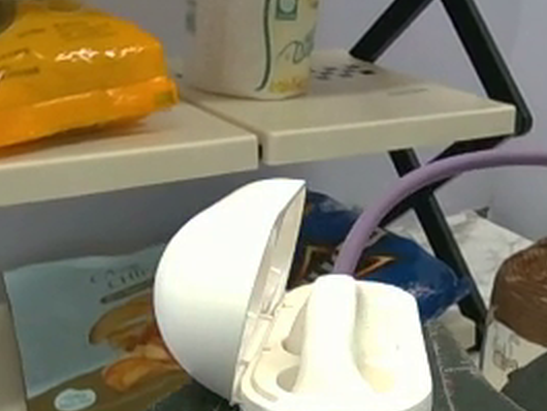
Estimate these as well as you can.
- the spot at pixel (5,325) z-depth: 0.685 meters.
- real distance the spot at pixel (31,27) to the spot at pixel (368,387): 0.421 meters.
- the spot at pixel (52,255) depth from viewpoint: 0.770 meters.
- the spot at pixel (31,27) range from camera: 0.474 meters.
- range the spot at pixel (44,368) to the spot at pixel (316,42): 0.428 meters.
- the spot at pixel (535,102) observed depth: 1.002 meters.
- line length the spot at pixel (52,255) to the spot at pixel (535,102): 0.607 meters.
